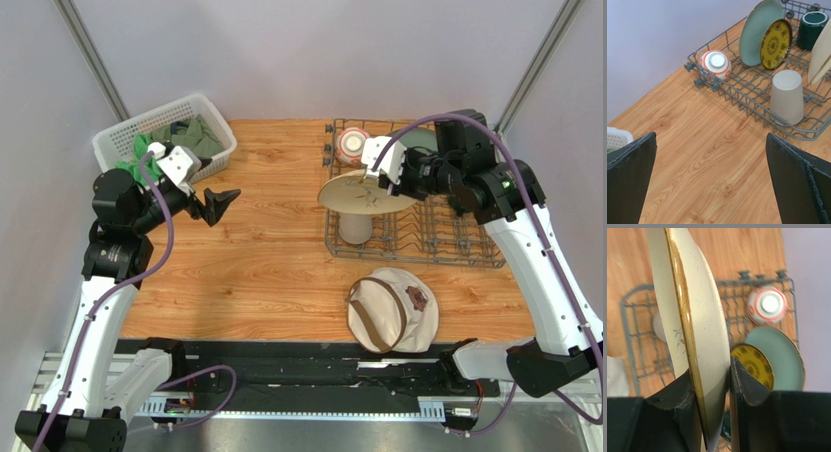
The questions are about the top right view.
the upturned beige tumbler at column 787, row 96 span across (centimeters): 7.1
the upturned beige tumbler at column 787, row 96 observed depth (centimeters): 43.5
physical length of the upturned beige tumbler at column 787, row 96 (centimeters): 13.0
